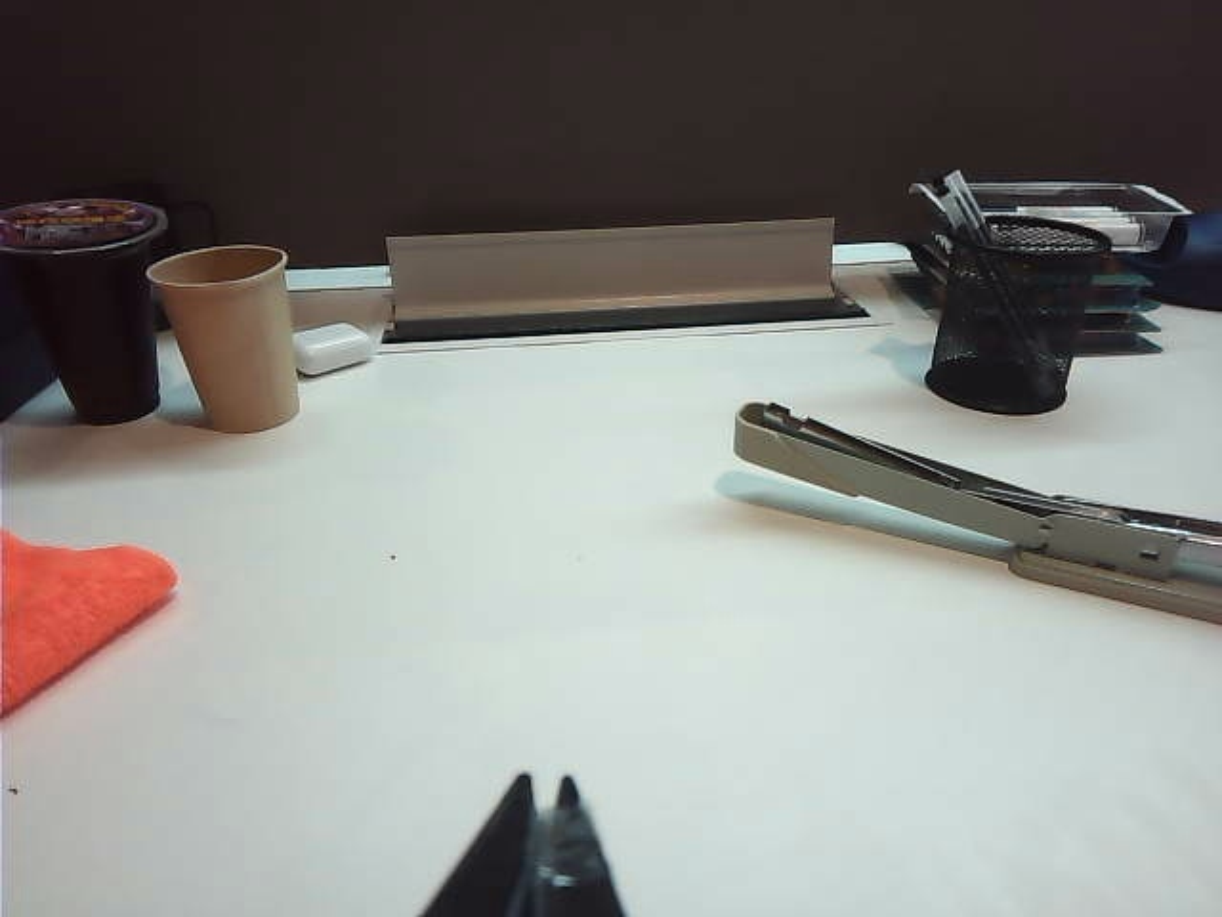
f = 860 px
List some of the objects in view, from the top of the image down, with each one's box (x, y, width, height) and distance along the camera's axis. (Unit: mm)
1. black cup: [0, 201, 166, 223]; 464 mm
2. black mesh pen holder: [926, 216, 185, 199]; 513 mm
3. brown paper cup: [147, 245, 153, 187]; 473 mm
4. gray stapler: [735, 403, 487, 220]; 361 mm
5. orange cloth: [0, 531, 178, 183]; 334 mm

